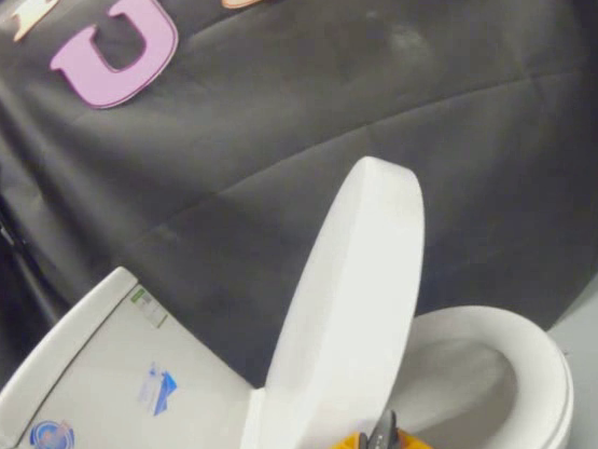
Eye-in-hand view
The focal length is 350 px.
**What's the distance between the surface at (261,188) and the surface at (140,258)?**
Roughly 33.5 cm.

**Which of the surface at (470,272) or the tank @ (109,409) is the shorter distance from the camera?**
The tank @ (109,409) is nearer.

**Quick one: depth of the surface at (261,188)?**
Depth: 71.1 cm.

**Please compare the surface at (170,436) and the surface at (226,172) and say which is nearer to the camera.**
Pretty sure it's the surface at (170,436).

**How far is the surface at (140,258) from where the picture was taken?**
About 76.5 cm from the camera.

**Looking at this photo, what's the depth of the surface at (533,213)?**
Depth: 66.0 cm.

